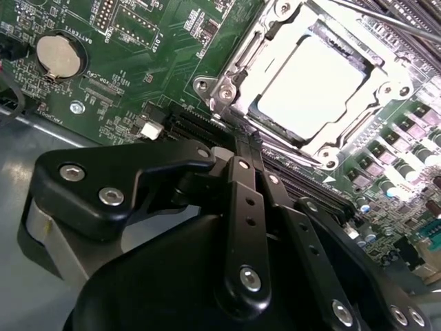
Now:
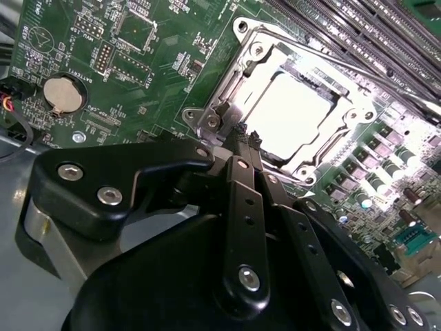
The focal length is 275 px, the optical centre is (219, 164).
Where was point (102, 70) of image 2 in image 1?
[103, 29]
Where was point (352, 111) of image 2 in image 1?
[386, 85]
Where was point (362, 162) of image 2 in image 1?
[391, 145]
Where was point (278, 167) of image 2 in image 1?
[298, 148]
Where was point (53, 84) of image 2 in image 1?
[47, 43]
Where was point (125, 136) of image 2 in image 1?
[129, 107]
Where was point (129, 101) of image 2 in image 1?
[134, 67]
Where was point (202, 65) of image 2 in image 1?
[218, 25]
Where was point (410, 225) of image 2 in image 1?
[438, 217]
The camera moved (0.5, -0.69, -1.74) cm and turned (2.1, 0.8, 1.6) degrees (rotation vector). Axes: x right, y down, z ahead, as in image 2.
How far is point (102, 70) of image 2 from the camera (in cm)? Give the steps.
In image 1: (103, 29)
Lens distortion: small
With the camera's turn undone = (103, 29) rotated by (-2.1, -0.8, -1.6) degrees = (97, 44)
Disparity in y = 44 - 70 = -26 px
Pixels from centre = 44 - 164 = -120 px
Depth = (focal length · move down - pixels from centre · move ahead) / disparity = (275 · (-0.69) - (-120) · (-1.74)) / (-26) = (-189.75 - 208.8) / (-26) = -398.55 / (-26) = 15.3 cm
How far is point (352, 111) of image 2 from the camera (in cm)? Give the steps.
In image 1: (386, 85)
Lens distortion: small
With the camera's turn undone = (386, 85) rotated by (-2.1, -0.8, -1.6) degrees = (377, 92)
Disparity in x = 377 - 352 = 25 px
Pixels from centre = 377 - 219 = 158 px
Depth = (focal length · move right - pixels from centre · move ahead) / disparity = (275 · 0.5 - 158 · (-1.74)) / 25 = (137.5 - (-274.92)) / 25 = 412.42 / 25 = 16.5 cm
